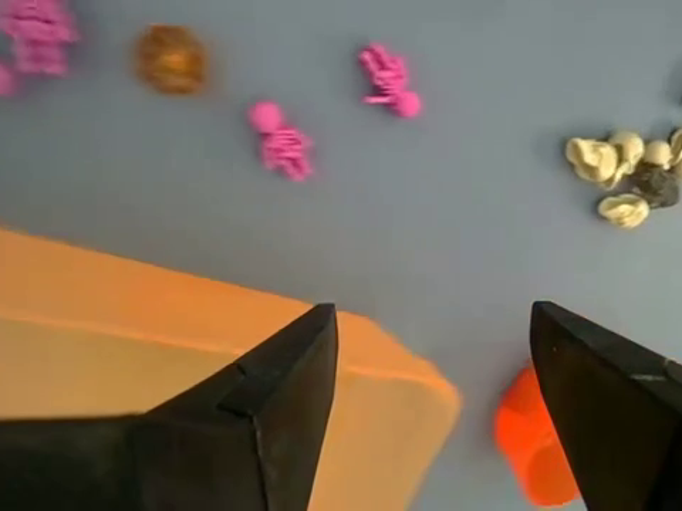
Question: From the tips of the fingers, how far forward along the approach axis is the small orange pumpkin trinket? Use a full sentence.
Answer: Depth-wise, along the approach, the small orange pumpkin trinket lies in front of the fingers by 7.6 cm.

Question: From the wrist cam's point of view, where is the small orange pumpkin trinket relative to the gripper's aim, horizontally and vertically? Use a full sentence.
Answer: Getting the TCP in line with the small orange pumpkin trinket takes 8.6 cm left and 6.7 cm up.

